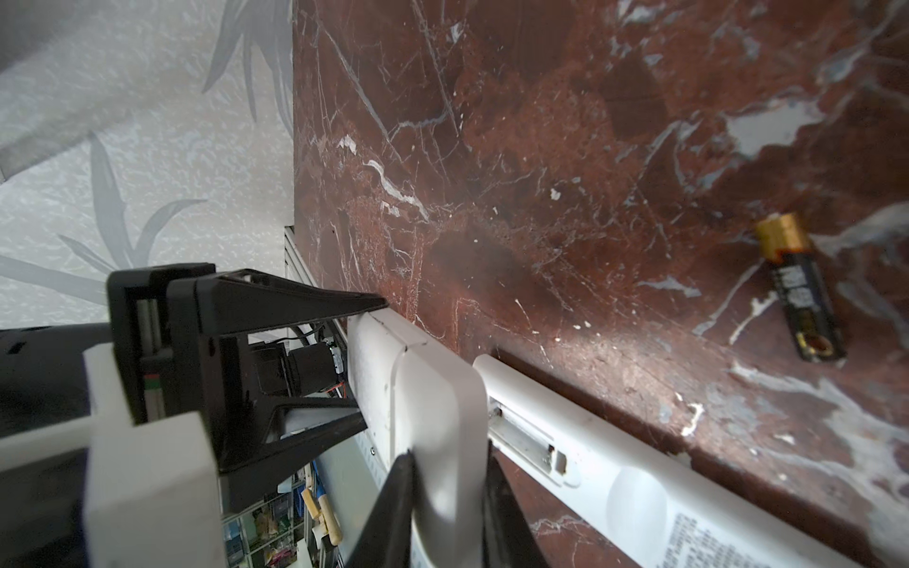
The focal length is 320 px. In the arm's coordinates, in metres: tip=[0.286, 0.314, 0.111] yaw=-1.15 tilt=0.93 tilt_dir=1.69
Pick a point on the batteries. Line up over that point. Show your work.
Batteries: at (799, 290)
Spot straight below the gripper: (439, 469)
Error right in the image ≈ 0.057 m
Error up in the image ≈ 0.048 m
Image right, in the arm's axes = (cos(yaw), sin(yaw)) = (cos(-1.15), sin(-1.15)) = (0.408, -0.913)
Image up, in the arm's axes = (-sin(yaw), cos(yaw)) = (0.913, 0.408)
Move = error right × image right + error up × image up = 0.057 × (0.408, -0.913) + 0.048 × (0.913, 0.408) = (0.067, -0.032) m
Goal = tip + move = (0.286, 0.314) + (0.067, -0.032) = (0.353, 0.282) m
Length of the move = √(0.067² + (-0.032)²) = 0.074 m
Lined up before moving (within 0.02 m)? 0.074 ≥ 0.02, so no
